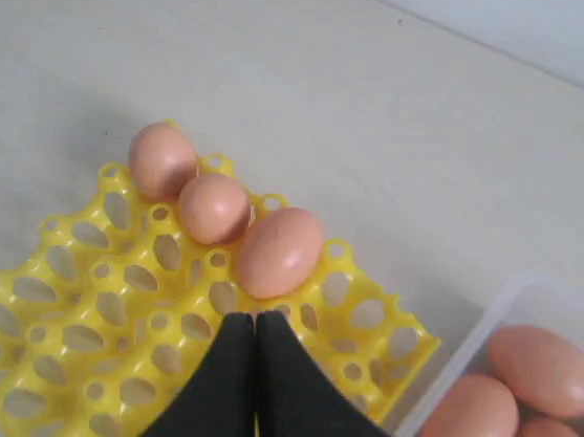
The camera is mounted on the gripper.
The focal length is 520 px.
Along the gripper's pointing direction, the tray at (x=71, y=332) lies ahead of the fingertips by 161 mm.
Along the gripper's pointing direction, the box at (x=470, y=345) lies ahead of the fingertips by 134 mm.
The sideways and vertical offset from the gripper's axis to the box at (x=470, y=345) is 120 mm right and 94 mm down.
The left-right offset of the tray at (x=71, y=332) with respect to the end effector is 103 mm left.
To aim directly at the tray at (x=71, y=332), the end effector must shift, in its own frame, down.
